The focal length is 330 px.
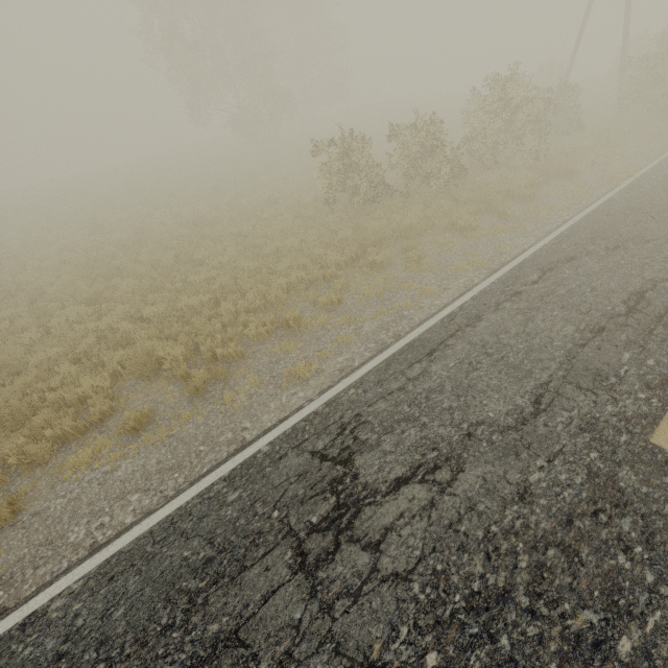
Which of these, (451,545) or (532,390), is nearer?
(451,545)

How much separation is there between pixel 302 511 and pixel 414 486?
55.1 inches

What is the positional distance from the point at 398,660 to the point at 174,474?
3701mm

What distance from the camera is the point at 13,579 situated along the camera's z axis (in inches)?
165

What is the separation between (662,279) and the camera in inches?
251

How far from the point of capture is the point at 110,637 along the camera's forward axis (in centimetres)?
339

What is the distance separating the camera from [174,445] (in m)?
5.47

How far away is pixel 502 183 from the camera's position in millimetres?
12242

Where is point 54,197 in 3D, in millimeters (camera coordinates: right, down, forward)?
(-21068, -10278, 25203)

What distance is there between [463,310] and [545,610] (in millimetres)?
4850

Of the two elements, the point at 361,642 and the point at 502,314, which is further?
the point at 502,314

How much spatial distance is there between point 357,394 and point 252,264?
19.3ft

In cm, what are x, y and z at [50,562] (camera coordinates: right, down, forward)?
(-363, 292, 428)

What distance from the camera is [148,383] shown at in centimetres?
686

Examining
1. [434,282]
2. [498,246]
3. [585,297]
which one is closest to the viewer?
[585,297]

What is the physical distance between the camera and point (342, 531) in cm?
378

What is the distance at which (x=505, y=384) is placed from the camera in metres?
5.03

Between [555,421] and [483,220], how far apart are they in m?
7.91

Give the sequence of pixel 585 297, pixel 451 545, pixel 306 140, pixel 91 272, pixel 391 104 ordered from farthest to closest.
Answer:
pixel 391 104, pixel 306 140, pixel 91 272, pixel 585 297, pixel 451 545

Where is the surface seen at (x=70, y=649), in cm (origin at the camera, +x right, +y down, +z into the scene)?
(-266, 318, 337)

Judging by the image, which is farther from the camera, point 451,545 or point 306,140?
point 306,140

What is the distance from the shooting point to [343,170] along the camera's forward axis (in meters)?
12.2
